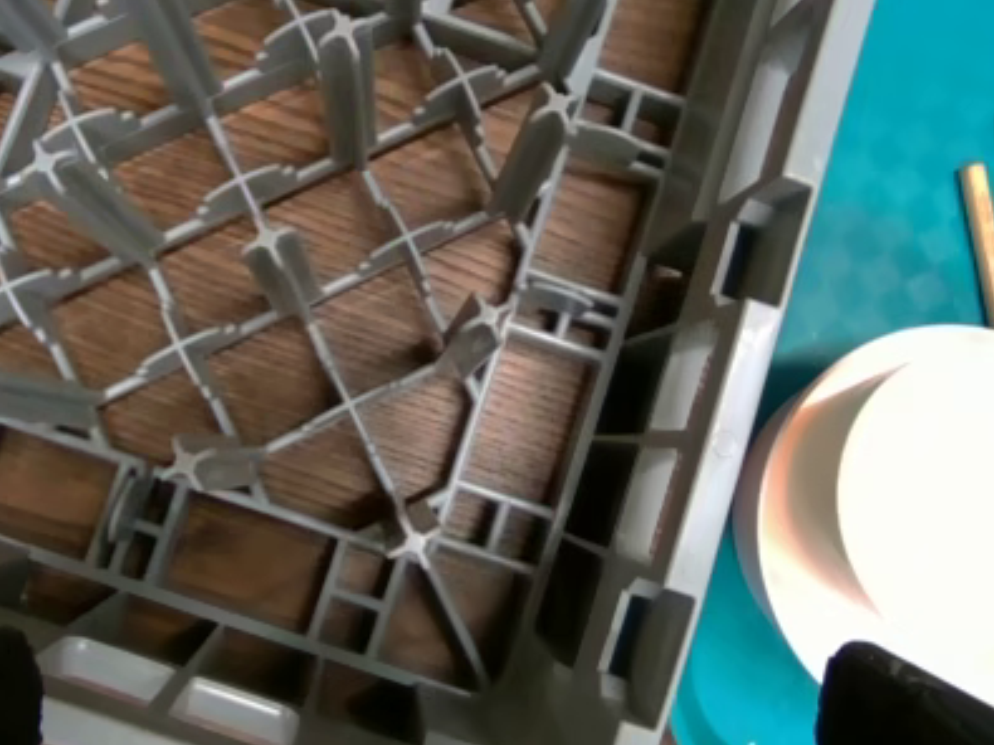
1. Estimate the left/right move needed to align the gripper with the teal tray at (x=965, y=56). In inches, please.
7.6 inches to the right
2. The teal tray — how far ahead of the fingertips along the approach axis in inches?
~9.6 inches
